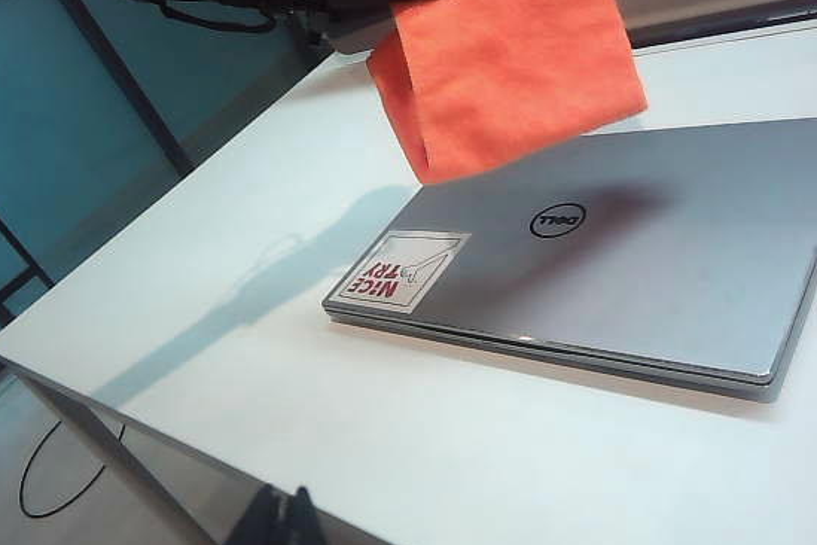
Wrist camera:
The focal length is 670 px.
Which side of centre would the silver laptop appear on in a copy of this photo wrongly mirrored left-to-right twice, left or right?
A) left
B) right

B)

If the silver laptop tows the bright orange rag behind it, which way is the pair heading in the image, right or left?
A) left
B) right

B)

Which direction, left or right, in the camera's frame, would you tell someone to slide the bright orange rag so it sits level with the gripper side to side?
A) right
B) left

B)

